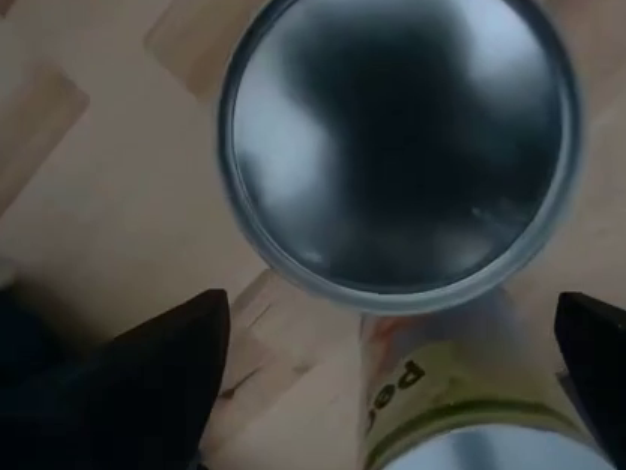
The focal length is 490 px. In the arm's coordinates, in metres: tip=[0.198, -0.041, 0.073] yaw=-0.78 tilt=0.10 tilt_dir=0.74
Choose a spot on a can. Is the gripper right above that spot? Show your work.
Can: pixel (472, 427)
Where the gripper would land: (402, 316)
Offset right in the picture ≈ 0.017 m
Offset up in the picture ≈ -0.028 m
Picture right, in the arm's axes = (cos(yaw), sin(yaw)) = (cos(-0.78), sin(-0.78)) = (0.711, -0.703)
Picture up, in the arm's axes = (-sin(yaw), cos(yaw)) = (0.703, 0.711)
Move = offset right × picture right + offset up × picture up = 0.017 × (0.711, -0.703) + (-0.028) × (0.703, 0.711) = (-0.008, -0.032) m
Target = tip + move = (0.198, -0.041) + (-0.008, -0.032) = (0.190, -0.073) m
Length of the move = √((-0.008)² + (-0.032)²) = 0.033 m
Lined up (within 0.02 m)? 0.033 ≥ 0.02, so no
